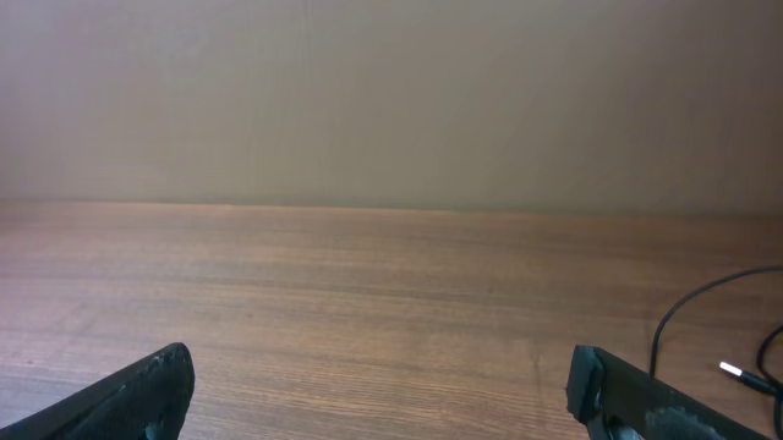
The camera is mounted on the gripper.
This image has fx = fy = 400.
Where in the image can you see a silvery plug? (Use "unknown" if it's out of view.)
(734, 369)
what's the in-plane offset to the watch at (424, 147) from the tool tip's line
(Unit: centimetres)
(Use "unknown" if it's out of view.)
unknown
